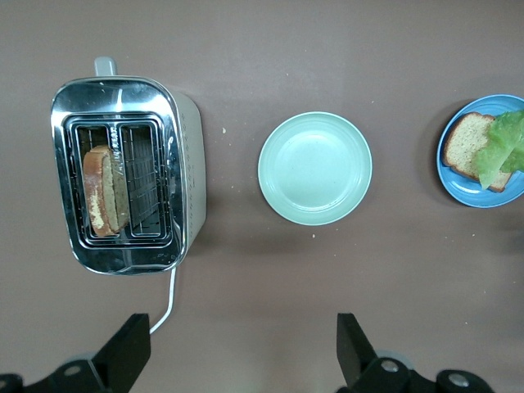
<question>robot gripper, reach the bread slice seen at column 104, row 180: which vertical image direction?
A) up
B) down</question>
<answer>A) up</answer>
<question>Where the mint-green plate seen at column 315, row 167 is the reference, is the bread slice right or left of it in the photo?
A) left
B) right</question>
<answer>A) left</answer>
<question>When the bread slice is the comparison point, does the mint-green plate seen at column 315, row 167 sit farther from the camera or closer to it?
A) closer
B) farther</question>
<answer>B) farther</answer>
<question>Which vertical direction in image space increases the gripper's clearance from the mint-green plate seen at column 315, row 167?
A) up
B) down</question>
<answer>B) down</answer>
